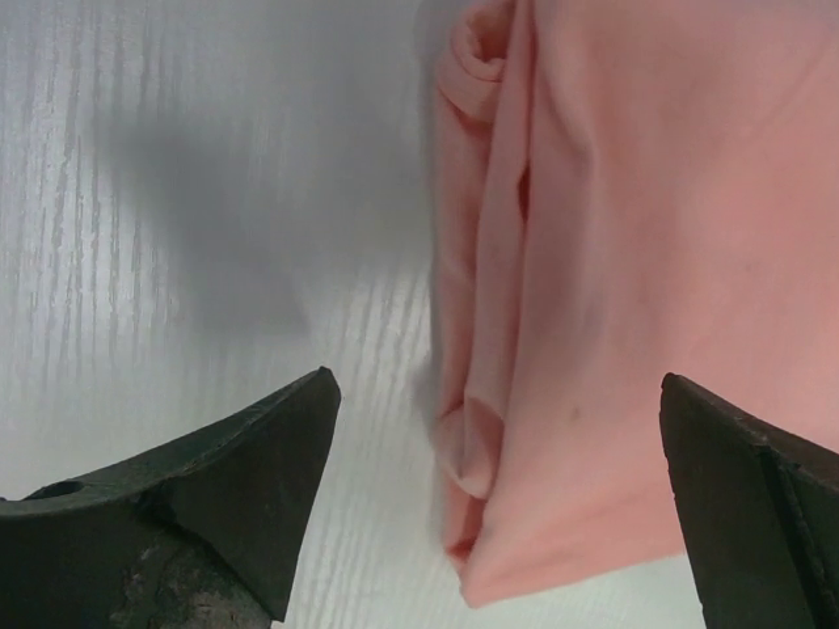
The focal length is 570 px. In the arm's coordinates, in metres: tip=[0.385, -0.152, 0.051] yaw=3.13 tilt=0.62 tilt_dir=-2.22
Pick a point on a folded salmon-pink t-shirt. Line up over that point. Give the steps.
Folded salmon-pink t-shirt: pixel (721, 262)
Spot straight below the gripper: (445, 326)
Error right in the image ≈ 0.093 m
Error up in the image ≈ 0.017 m
Image right, in the arm's axes = (cos(yaw), sin(yaw)) = (cos(3.13), sin(3.13)) = (-1.000, 0.012)
Image up, in the arm's axes = (-sin(yaw), cos(yaw)) = (-0.012, -1.000)
Move = error right × image right + error up × image up = 0.093 × (-1.000, 0.012) + 0.017 × (-0.012, -1.000) = (-0.093, -0.016) m
Goal = tip + move = (0.385, -0.152) + (-0.093, -0.016) = (0.292, -0.168) m
Distance to move = √((-0.093)² + (-0.016)²) = 0.094 m
Lined up before the move (within 0.02 m)? 0.094 ≥ 0.02, so no
